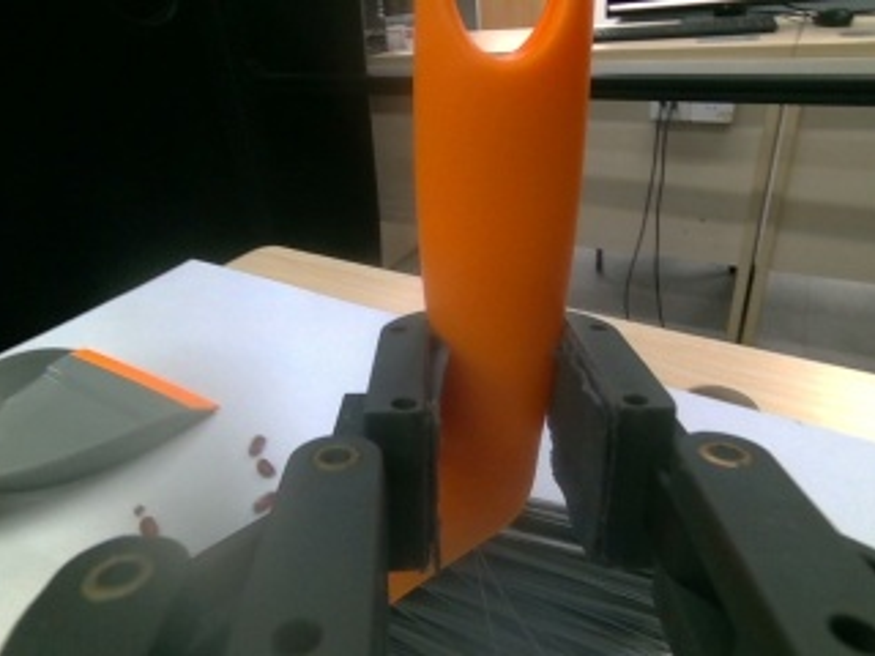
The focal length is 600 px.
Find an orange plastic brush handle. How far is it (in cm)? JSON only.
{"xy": [501, 102], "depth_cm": 7.5}
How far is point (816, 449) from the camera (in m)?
0.334
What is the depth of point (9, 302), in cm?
89.7
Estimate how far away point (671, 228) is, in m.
1.436
